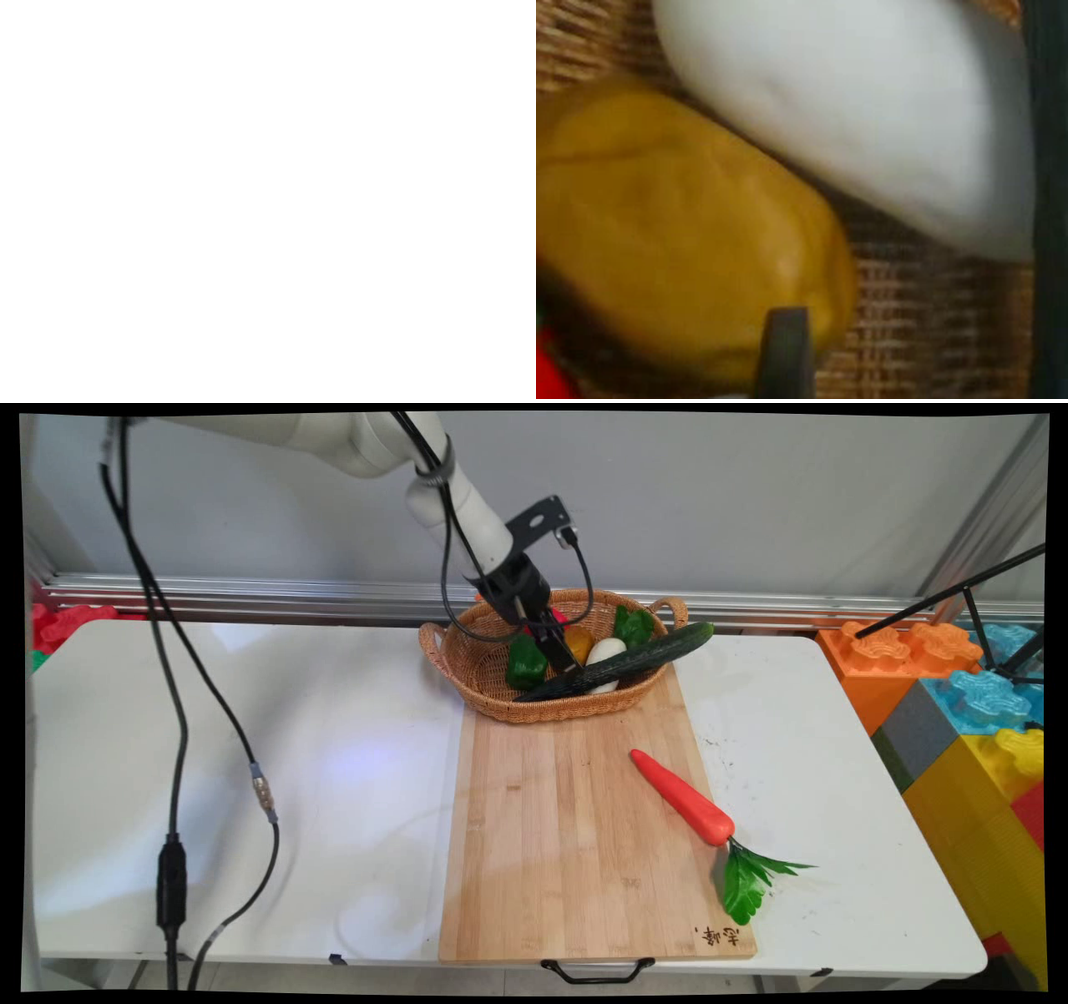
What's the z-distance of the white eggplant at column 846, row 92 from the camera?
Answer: about 24.8 cm
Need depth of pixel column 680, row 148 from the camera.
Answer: about 25.0 cm
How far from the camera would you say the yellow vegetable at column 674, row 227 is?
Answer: about 24.3 cm
